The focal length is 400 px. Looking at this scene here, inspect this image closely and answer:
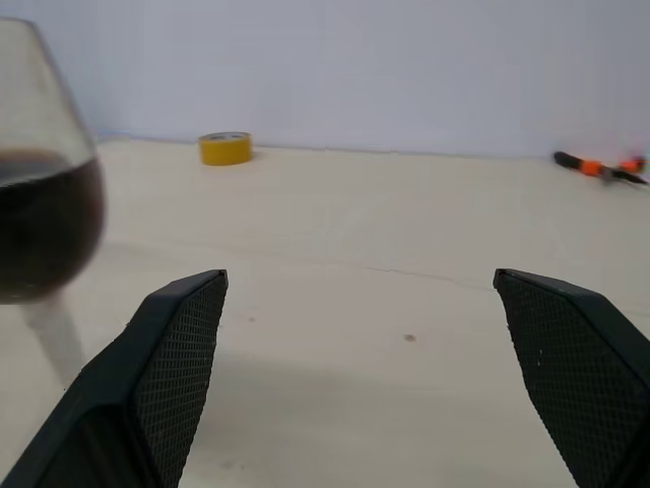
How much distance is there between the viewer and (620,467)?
6.3 centimetres

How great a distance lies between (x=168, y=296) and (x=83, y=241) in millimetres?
94

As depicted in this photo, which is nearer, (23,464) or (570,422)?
(23,464)

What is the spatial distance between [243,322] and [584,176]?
52.1 cm

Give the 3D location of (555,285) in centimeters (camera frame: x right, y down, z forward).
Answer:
(4.9, 0.8, 8.3)

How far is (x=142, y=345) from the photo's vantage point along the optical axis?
6.4 cm

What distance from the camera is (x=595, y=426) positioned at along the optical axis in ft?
0.218

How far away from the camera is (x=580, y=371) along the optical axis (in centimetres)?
7.0

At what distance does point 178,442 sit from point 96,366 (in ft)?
0.068

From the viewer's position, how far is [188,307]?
0.077m

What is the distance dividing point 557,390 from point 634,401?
18mm

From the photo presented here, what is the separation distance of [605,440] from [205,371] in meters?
0.074

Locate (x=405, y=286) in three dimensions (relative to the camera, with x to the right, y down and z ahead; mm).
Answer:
(68, 32, 320)

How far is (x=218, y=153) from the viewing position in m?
0.653

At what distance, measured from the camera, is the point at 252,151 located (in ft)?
2.432

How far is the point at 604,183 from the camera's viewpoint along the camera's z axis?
0.522m

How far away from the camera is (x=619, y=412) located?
2.43 inches

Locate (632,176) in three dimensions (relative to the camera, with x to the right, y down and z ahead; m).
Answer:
(0.407, -0.091, 0.517)

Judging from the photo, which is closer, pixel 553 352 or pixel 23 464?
pixel 23 464
